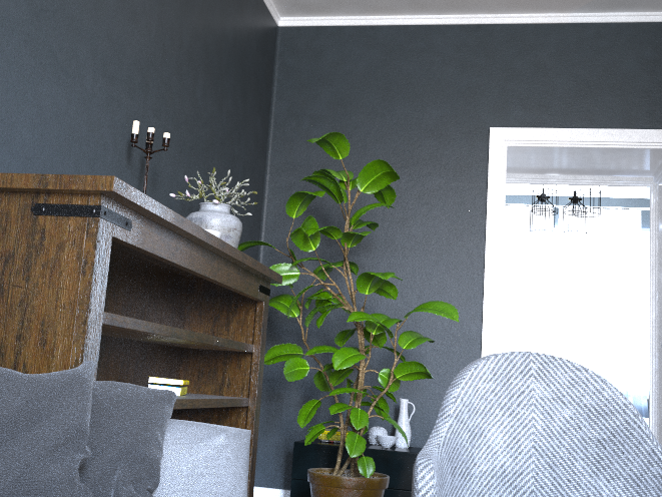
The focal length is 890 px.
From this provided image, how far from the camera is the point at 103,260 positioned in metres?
2.25

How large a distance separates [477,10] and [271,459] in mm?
2963

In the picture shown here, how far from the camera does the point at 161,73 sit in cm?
373

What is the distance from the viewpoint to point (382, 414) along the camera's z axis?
4304mm

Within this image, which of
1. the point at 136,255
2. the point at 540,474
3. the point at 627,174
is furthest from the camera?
the point at 627,174

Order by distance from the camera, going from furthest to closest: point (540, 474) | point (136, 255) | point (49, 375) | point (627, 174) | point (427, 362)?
point (627, 174)
point (427, 362)
point (136, 255)
point (540, 474)
point (49, 375)

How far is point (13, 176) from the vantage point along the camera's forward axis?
2237 millimetres

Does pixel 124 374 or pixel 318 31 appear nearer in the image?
pixel 124 374

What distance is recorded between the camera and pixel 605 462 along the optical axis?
2.02m

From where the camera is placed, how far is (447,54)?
5477 mm

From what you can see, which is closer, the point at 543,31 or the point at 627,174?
the point at 543,31

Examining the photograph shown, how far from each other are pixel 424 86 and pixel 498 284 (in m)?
1.30

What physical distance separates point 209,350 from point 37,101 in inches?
63.4

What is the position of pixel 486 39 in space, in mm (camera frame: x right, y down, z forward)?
(951, -1282, 5451)

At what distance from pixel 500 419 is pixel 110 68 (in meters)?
1.98

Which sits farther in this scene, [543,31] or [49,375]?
[543,31]

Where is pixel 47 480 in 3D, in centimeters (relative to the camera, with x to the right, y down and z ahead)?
(-45, 37, 140)

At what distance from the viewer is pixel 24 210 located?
7.41 ft

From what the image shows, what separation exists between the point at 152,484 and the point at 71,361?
1.89 feet

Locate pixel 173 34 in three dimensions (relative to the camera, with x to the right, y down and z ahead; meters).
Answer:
(-0.69, -0.94, 3.85)

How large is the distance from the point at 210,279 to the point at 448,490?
4.86ft

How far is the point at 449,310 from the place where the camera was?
3.95 meters

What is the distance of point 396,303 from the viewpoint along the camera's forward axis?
5.29m
